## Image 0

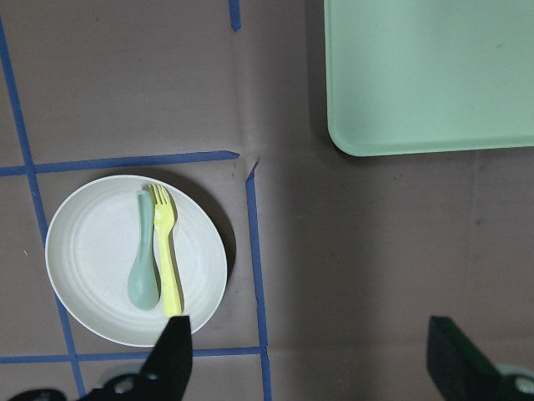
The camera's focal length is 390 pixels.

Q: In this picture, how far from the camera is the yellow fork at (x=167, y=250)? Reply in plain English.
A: The yellow fork at (x=167, y=250) is at a depth of 429 millimeters.
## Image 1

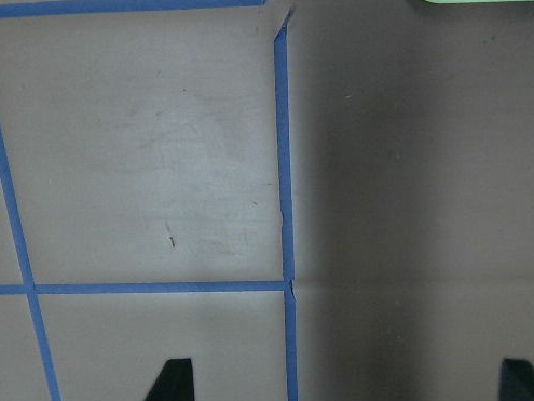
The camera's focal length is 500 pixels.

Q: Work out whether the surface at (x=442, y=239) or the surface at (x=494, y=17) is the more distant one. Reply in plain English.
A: For the surface at (x=442, y=239) versus the surface at (x=494, y=17), the deeper object is the surface at (x=442, y=239).
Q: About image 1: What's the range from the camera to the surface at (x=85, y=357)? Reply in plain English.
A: The camera's distance to the surface at (x=85, y=357) comes out to 485 millimeters.
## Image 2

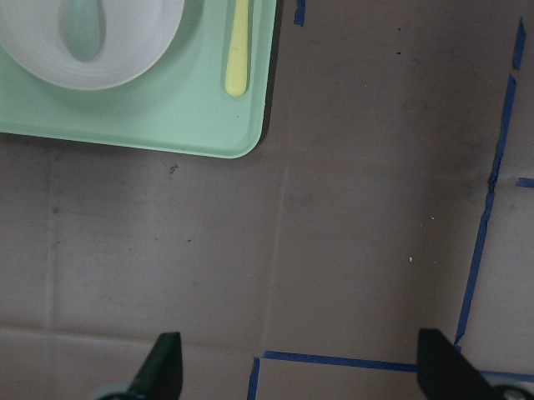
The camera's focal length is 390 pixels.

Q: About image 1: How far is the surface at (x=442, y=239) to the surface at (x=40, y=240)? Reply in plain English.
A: Measured point to point, the surface at (x=442, y=239) and the surface at (x=40, y=240) are 351 millimeters apart.
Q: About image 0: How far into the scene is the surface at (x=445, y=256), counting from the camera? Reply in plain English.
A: The camera is separated from the surface at (x=445, y=256) by 427 millimeters.
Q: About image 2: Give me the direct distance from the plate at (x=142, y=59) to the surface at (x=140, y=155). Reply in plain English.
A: The distance separating the plate at (x=142, y=59) and the surface at (x=140, y=155) is roughly 102 millimeters.
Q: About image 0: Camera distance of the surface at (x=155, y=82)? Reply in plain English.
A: Seen from the camera, the surface at (x=155, y=82) lies at a depth of 394 millimeters.
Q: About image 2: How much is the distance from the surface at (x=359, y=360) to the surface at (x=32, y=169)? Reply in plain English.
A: The 3D distance between the surface at (x=359, y=360) and the surface at (x=32, y=169) comes to 432 millimeters.
